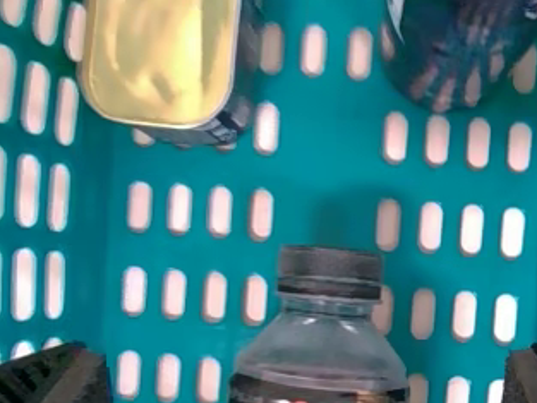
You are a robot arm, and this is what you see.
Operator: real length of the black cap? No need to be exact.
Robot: Roughly 4cm.
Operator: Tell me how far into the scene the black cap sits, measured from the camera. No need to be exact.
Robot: Roughly 24cm.
